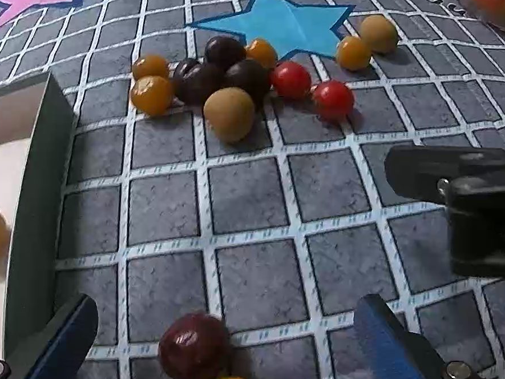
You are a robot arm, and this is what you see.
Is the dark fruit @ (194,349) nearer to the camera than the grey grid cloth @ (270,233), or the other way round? The dark fruit, I think.
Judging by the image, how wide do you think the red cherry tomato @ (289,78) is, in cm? About 2.2 cm across.
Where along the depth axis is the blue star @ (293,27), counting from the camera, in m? The blue star @ (293,27) sits about 0.228 m away.
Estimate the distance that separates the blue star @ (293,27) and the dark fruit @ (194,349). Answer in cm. Roughly 21.8 cm in a straight line.
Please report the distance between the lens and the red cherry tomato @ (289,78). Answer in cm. 17.8 cm from the camera.
